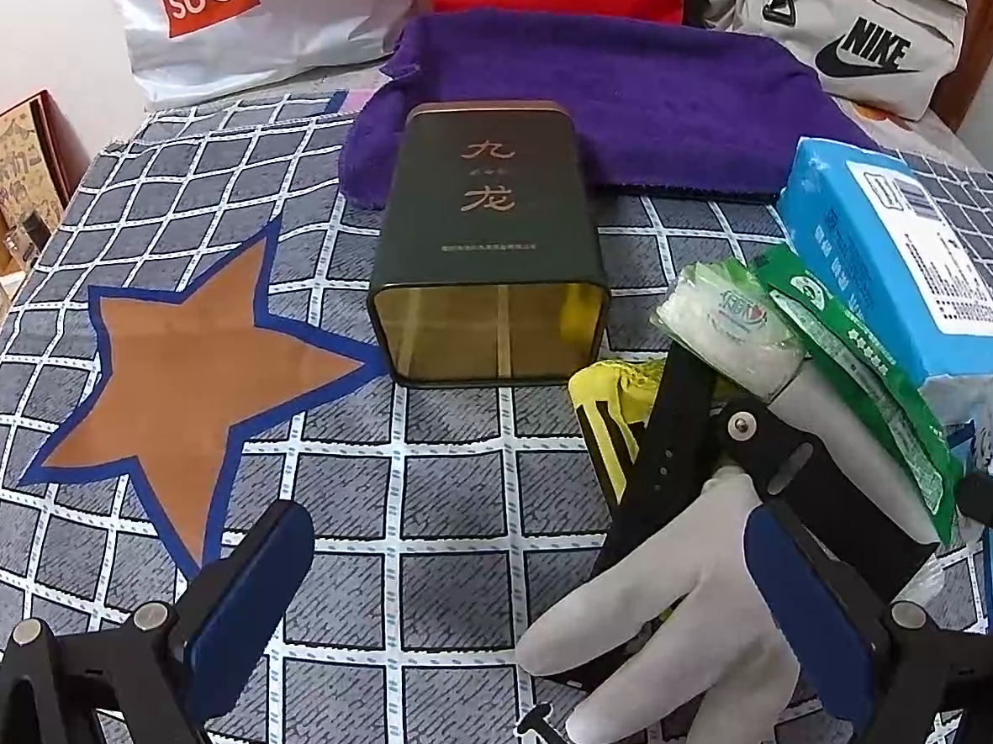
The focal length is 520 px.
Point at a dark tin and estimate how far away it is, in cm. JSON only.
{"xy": [488, 245], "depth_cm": 16.6}
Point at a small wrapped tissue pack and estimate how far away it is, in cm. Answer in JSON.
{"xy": [724, 321], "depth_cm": 16.5}
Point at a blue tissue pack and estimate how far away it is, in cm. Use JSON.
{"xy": [900, 271], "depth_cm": 18.6}
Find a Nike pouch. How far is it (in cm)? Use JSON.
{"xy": [842, 2], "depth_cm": 33.4}
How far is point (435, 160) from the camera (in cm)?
19.3
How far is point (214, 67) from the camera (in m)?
0.310
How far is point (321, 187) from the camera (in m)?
0.266
